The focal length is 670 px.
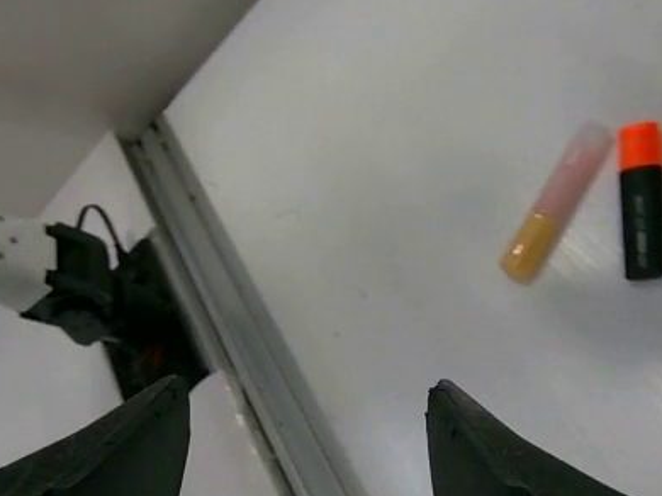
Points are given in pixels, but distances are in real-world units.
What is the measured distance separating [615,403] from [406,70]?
0.34 m

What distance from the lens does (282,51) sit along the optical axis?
2.352ft

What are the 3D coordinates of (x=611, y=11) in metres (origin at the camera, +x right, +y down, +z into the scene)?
(0.207, -0.174, 0.505)

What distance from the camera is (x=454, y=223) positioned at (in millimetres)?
519

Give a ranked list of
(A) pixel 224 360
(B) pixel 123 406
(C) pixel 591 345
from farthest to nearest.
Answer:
(A) pixel 224 360 > (C) pixel 591 345 > (B) pixel 123 406

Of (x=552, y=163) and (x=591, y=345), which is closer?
(x=591, y=345)

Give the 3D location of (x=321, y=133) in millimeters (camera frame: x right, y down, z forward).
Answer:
(-9, -107, 640)

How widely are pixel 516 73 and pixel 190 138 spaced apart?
1.248 feet

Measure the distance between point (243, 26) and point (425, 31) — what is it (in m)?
0.26

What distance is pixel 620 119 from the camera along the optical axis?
47.0 cm

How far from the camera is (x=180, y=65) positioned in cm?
84.4

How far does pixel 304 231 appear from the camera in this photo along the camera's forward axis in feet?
2.00

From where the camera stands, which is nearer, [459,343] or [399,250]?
[459,343]

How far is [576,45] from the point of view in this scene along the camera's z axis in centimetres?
51.2

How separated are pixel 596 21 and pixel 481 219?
0.558ft

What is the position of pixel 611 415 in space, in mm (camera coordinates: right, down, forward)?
(174, 103, 403)

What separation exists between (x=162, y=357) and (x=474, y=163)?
0.35m

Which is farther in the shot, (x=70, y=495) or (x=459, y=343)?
(x=459, y=343)

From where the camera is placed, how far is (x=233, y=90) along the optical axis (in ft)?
2.45

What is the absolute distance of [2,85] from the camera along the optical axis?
76.5 cm

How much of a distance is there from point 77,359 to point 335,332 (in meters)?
0.35

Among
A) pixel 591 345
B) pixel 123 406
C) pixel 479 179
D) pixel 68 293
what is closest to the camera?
pixel 123 406

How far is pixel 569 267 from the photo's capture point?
1.486ft
